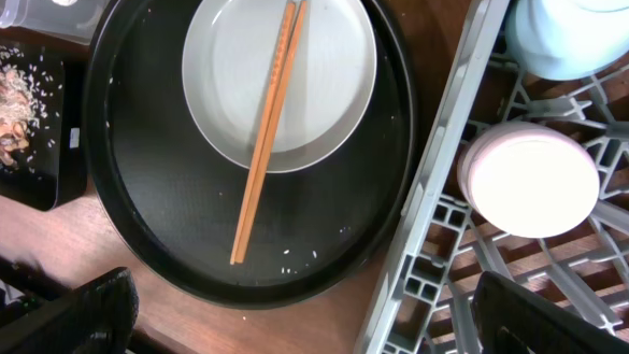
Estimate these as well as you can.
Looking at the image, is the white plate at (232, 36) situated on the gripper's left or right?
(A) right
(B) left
B
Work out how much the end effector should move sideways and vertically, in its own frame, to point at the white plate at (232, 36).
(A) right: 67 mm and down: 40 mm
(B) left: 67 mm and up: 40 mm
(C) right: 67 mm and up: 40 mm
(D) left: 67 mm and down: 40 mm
B
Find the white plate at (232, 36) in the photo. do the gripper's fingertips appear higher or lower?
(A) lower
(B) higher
A
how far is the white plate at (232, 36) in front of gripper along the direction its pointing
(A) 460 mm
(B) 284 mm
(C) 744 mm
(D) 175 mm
B
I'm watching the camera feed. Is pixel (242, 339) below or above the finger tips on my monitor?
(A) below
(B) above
A
